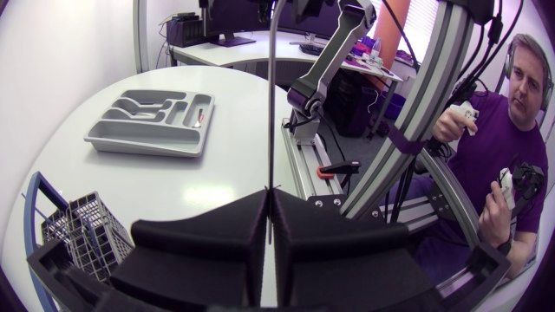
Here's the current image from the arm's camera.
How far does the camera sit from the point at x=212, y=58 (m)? 1.05 m
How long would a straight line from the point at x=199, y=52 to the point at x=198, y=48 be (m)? 0.12 m
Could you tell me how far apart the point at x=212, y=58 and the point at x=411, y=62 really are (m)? 2.99 m
